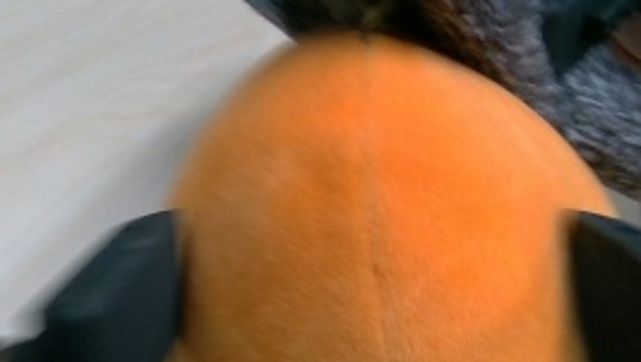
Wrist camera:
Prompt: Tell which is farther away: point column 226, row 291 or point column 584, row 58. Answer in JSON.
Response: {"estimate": "point column 584, row 58"}

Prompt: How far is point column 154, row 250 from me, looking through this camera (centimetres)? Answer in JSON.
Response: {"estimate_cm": 7.5}

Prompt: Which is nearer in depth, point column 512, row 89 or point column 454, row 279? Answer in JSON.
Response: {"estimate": "point column 454, row 279"}

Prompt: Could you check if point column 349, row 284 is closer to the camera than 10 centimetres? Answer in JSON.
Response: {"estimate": true}

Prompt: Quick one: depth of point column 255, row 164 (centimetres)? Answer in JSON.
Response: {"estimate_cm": 8.6}

